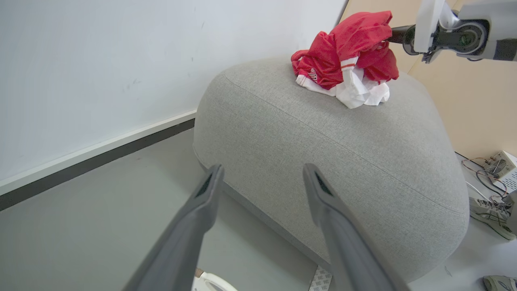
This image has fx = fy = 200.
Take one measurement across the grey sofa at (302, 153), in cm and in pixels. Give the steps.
True span ≈ 54.4 cm
Edges: (194, 128), (467, 192)
Span in the image = √((467 − 194)² + (192 − 128)²) = 280 px
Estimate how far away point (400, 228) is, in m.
0.296
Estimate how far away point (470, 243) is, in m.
0.706
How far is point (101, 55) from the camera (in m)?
0.401
